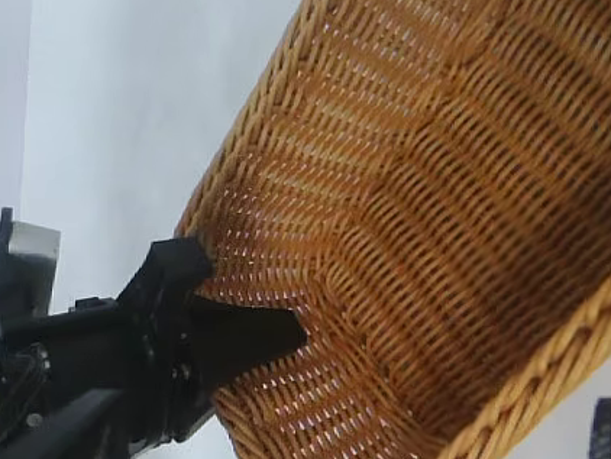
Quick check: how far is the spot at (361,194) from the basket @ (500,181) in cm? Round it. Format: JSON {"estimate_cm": 8}
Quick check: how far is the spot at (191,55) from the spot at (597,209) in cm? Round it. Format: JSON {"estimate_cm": 33}
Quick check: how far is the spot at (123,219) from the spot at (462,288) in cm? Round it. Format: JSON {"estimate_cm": 33}
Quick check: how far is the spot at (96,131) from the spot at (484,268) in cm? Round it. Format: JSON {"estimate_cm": 40}
